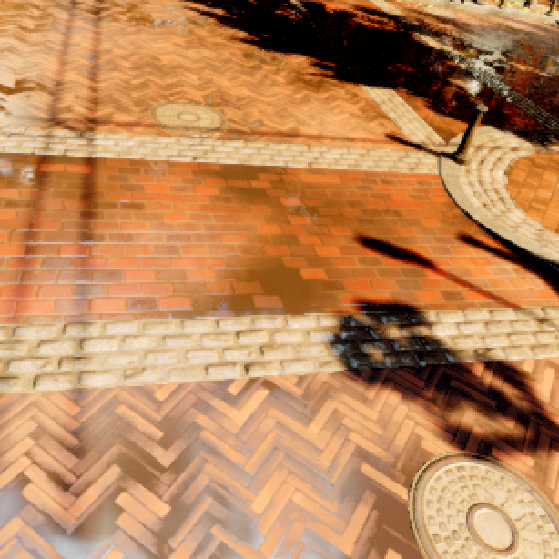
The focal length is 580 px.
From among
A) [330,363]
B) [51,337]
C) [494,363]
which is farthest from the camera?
[494,363]

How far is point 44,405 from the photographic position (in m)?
3.90

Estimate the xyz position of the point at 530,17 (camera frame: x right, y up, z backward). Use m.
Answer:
(8.59, 8.94, -18.53)

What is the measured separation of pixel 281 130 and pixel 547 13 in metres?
16.3

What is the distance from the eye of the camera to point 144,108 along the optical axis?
7501mm

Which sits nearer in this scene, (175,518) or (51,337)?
(175,518)

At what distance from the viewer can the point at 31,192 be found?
220 inches

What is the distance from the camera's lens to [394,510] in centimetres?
384

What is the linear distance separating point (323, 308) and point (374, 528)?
184cm

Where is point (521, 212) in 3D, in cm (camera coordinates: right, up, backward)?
(300, 87, -715)

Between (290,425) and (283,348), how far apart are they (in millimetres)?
672

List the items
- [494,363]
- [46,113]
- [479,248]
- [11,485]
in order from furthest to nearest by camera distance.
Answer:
1. [46,113]
2. [479,248]
3. [494,363]
4. [11,485]

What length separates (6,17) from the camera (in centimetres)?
920

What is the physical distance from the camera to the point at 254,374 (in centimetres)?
441

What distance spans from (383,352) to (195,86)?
5399mm

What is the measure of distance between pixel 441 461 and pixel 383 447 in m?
0.40

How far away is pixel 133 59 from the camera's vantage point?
880 cm

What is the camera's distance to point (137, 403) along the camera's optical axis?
4.05 m

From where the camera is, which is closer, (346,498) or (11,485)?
(11,485)

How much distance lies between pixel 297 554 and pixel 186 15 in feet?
34.7

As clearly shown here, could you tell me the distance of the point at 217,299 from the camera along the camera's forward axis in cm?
494

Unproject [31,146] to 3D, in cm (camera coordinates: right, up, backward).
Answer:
(-270, 147, -621)

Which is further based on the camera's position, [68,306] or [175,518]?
[68,306]
